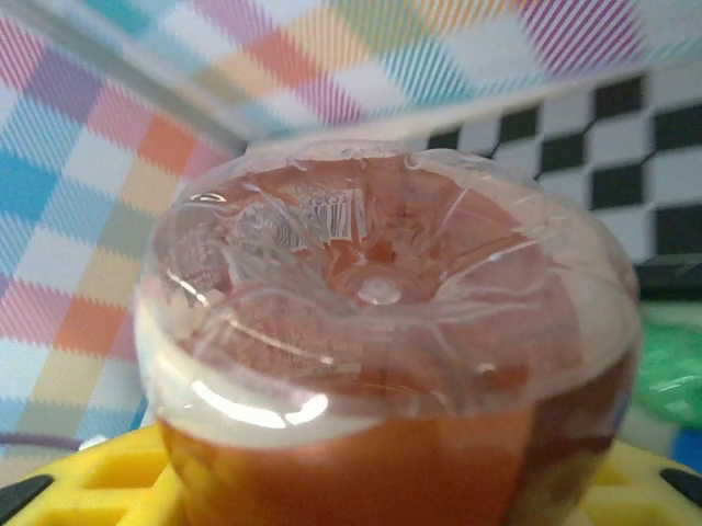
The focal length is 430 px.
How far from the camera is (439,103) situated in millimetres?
556

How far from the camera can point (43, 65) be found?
2.125 ft

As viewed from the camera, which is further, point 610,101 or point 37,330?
point 37,330

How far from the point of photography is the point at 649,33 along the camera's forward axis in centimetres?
37.5

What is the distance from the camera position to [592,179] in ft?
1.095

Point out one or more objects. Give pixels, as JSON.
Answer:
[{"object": "brown bottle", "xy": [384, 330]}]

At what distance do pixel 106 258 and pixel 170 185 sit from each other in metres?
0.173

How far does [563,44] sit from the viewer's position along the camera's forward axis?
0.414 meters

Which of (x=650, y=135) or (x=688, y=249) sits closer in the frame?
(x=688, y=249)

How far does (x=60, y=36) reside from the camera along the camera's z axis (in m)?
0.648

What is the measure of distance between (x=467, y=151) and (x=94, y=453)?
41.6 cm

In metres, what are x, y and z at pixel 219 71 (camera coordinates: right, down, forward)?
(-0.193, -0.296, 0.657)

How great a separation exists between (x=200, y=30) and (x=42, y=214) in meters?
0.374

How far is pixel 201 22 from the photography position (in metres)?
0.557

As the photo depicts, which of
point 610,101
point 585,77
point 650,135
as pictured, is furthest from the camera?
point 585,77

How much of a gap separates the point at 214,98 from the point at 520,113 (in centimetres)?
54.0

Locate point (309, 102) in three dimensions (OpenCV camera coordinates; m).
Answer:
(-0.055, -0.250, 0.662)

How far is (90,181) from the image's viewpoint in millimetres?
706
